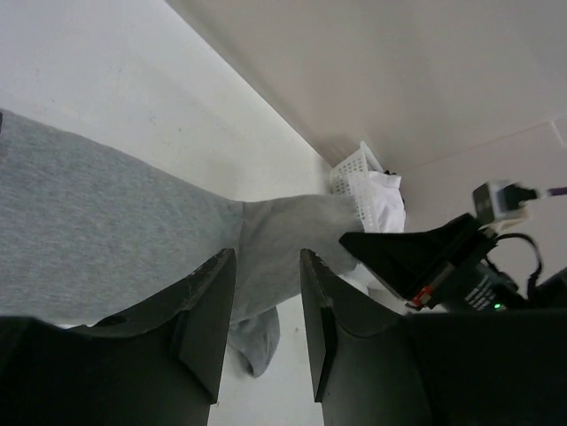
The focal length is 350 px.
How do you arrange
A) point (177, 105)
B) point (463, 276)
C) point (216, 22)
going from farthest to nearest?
1. point (216, 22)
2. point (177, 105)
3. point (463, 276)

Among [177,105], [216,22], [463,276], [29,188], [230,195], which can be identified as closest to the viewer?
[29,188]

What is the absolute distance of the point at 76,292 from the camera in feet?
0.889

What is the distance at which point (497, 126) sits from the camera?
822mm

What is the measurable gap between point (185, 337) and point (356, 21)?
62.1 cm

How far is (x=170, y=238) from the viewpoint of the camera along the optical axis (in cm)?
37.0

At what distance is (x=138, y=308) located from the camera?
85 mm

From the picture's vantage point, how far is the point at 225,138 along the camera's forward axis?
513 millimetres

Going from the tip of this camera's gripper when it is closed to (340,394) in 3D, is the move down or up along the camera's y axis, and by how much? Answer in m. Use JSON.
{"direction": "down", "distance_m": 0.017}

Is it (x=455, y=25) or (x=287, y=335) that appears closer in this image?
(x=287, y=335)

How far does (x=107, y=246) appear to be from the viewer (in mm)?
305

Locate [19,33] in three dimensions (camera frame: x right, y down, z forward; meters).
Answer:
(-0.218, -0.157, 0.291)

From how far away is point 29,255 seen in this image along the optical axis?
25.0 centimetres

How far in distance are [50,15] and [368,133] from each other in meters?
0.674

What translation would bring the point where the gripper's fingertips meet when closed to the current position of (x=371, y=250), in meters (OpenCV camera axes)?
(0.094, 0.014, 0.175)

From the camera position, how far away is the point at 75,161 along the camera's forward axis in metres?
0.301

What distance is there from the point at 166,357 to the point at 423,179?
99.2 cm

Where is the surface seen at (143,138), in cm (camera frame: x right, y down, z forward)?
(-14.5, -8.6, 37.7)

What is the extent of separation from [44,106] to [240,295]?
0.257m

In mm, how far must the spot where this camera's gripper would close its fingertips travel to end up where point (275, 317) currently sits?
342

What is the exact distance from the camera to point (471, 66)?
2.163ft

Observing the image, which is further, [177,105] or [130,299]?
[177,105]

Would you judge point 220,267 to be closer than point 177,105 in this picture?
Yes

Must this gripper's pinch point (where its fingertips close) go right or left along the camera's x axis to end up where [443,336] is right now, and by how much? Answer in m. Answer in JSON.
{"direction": "right", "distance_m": 0.020}

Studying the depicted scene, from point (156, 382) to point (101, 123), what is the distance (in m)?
0.336

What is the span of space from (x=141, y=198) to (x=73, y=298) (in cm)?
12.0

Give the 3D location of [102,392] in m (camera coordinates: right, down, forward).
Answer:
(-0.025, 0.025, 0.049)
